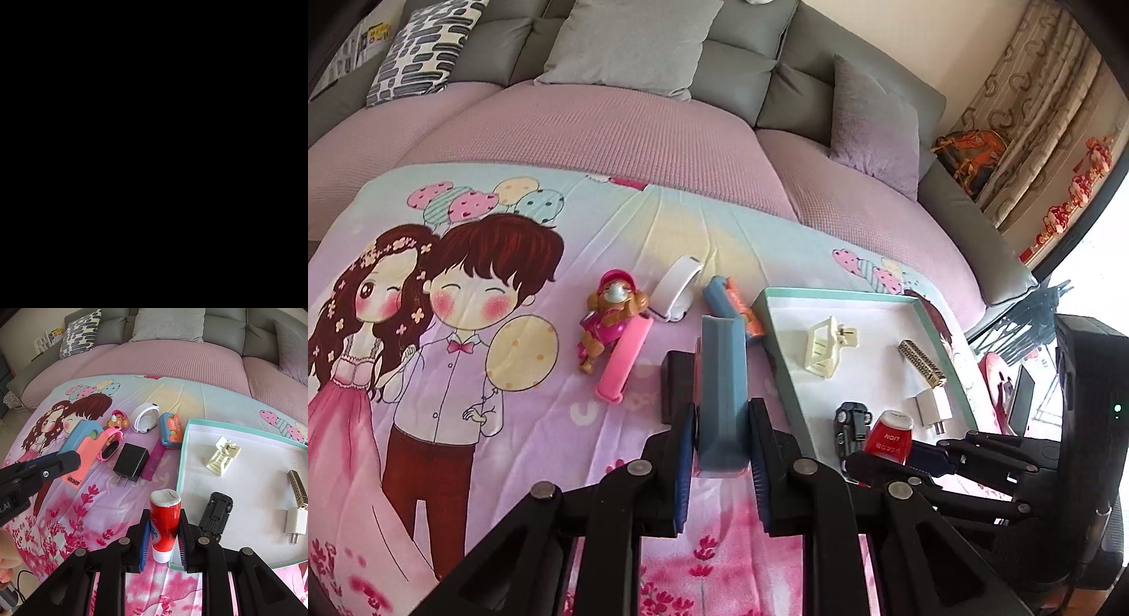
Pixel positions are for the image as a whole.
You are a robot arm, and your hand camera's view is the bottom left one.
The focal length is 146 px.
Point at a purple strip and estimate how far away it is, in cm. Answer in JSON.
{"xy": [153, 462], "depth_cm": 23.6}
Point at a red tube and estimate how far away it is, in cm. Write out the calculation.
Pixel: (165, 519)
Endpoints: (151, 525), (178, 525)
Apparent span = 178 - 151 = 27 px
Real span ~ 1.9 cm
Distance = focal length * real span / apparent span = 146 * 1.9 / 27 = 10.3 cm
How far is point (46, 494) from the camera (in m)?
0.229
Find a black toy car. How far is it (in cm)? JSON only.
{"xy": [217, 512], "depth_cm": 17.1}
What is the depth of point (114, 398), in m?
0.316
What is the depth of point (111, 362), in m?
0.450
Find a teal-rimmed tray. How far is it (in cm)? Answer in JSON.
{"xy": [252, 481], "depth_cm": 20.7}
